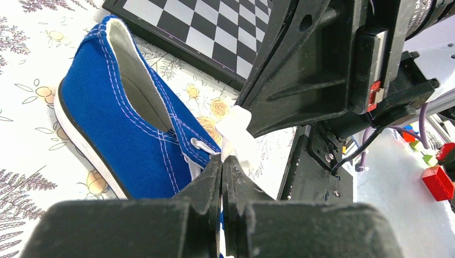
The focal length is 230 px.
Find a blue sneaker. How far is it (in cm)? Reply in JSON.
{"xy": [128, 123], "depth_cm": 14.2}
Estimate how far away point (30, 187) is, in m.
0.14
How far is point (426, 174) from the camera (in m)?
0.61
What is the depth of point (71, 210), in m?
0.03
